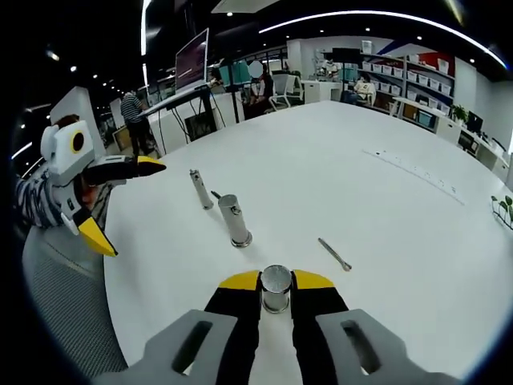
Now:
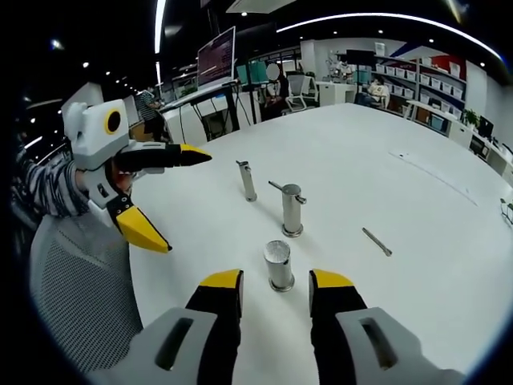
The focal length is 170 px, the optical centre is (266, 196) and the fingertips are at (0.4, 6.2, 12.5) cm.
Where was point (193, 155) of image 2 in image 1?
[149, 165]
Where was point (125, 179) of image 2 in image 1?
[93, 191]
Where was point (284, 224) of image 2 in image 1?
[231, 235]
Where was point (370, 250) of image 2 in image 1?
[325, 263]
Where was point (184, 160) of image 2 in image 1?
[142, 171]
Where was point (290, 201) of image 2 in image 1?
[229, 212]
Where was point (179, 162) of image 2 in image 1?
[138, 173]
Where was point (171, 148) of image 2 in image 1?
[129, 161]
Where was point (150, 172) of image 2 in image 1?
[115, 184]
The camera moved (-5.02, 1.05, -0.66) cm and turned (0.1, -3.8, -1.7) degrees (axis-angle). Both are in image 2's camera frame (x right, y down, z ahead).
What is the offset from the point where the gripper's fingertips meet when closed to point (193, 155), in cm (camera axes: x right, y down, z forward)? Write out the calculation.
Match in image 1: (149, 165)
Lens distortion: too large to triangulate
Estimated depth ~ 21.5 cm
Right of the camera ~ -10.1 cm
Down from the camera ~ -5.7 cm
Offset = (right, down, depth) - fingertips = (-10.1, -5.7, 21.5) - (0.4, 6.2, 12.5) = (-10.5, -11.9, 9.0) cm
Would closing now pinch that exact spot? no
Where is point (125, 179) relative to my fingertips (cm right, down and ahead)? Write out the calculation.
Match in image 1: (93, 191)
Lens distortion: too large to triangulate
Estimated depth ~ 16.7 cm
Right of the camera ~ -18.8 cm
Down from the camera ~ -2.2 cm
Offset = (right, down, depth) - fingertips = (-18.8, -2.2, 16.7) - (0.4, 6.2, 12.5) = (-19.2, -8.4, 4.2) cm
Would closing now pinch that exact spot? no
